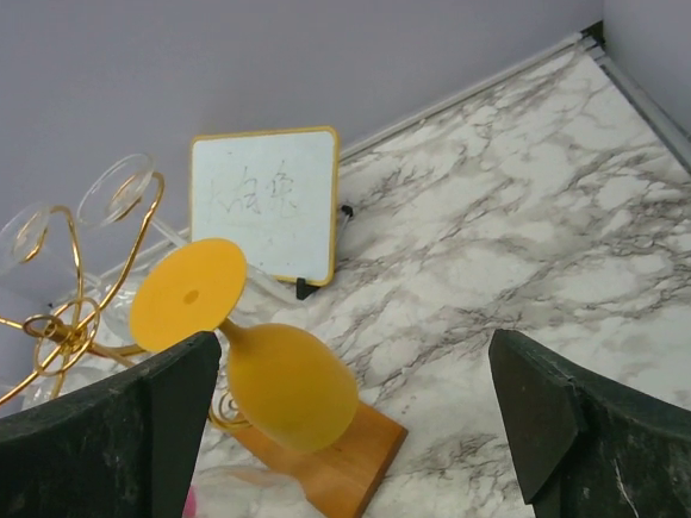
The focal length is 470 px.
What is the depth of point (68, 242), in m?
0.878
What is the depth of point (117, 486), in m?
0.089
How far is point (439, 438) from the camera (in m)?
0.495
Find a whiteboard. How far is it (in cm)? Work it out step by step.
Location: (262, 187)
Edges: (261, 269), (265, 132)
Span in pixels = √((265 - 261)² + (269 - 132)²) = 137 px
Actual span ≈ 19.8 cm
Depth = focal length × actual span / span in pixels = 470 × 19.8 / 137 = 67.9 cm
